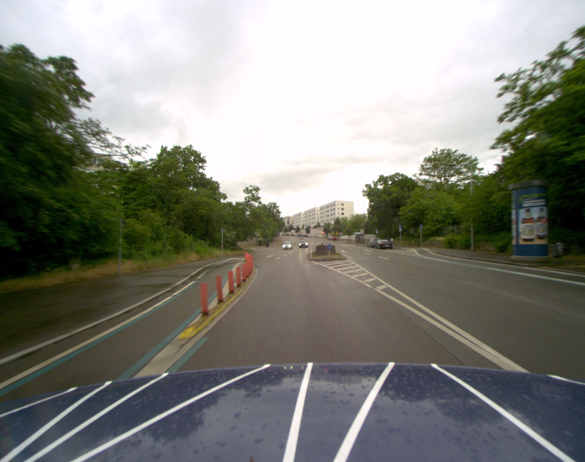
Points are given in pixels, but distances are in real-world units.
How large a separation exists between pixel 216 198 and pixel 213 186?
169 cm

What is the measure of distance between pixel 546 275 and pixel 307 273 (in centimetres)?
998

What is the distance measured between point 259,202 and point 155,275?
27273 millimetres

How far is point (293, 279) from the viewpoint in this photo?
10.5 m

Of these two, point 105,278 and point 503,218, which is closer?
point 105,278

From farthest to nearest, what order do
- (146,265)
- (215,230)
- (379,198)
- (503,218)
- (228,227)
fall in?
1. (379,198)
2. (228,227)
3. (215,230)
4. (503,218)
5. (146,265)

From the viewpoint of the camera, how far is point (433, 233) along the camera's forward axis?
31807 mm

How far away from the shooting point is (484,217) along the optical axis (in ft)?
64.5

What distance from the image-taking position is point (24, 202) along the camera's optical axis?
8090mm

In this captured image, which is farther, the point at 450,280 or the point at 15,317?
the point at 450,280

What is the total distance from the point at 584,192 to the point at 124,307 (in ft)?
64.5

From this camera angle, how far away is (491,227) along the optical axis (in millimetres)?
21847

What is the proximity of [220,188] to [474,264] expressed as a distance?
109 ft

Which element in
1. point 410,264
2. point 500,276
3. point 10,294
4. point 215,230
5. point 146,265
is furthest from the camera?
point 215,230

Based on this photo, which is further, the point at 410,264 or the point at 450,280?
the point at 410,264

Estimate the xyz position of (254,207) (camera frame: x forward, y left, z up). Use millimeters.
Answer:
(37631, 5569, 3535)

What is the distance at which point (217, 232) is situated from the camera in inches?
1200

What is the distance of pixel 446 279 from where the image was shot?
890cm

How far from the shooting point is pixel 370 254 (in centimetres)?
2376

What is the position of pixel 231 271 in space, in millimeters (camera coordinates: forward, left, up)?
(14358, 3475, -2398)

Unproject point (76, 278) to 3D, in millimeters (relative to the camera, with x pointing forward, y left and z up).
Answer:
(10778, 8943, -1998)

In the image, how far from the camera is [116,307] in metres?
6.62

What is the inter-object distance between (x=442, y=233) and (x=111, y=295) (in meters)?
36.1
